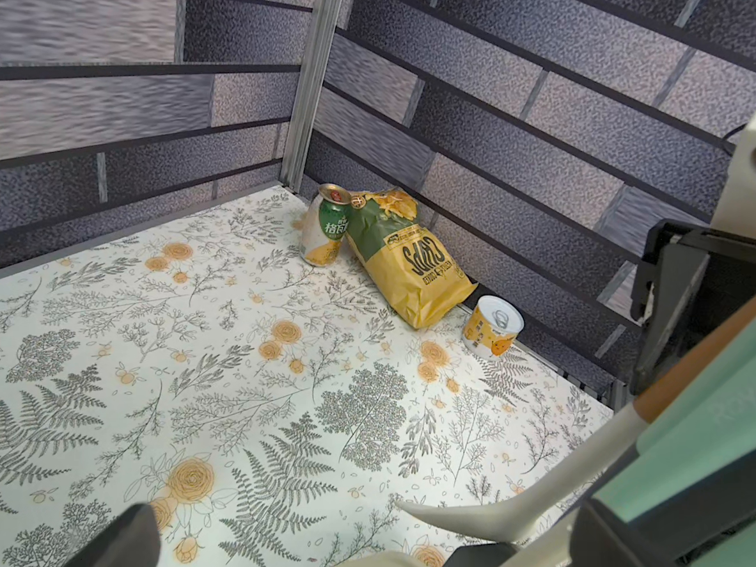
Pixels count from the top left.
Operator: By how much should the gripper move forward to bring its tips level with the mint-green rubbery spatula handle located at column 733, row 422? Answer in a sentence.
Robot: Along where the gripper points, the separation between its tips and the mint-green rubbery spatula handle located at column 733, row 422 is 3.3 centimeters.
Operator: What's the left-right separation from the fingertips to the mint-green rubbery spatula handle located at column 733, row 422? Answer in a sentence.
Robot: The sideways correction needed to align the end effector with the mint-green rubbery spatula handle located at column 733, row 422 is 11.0 centimeters to the right.
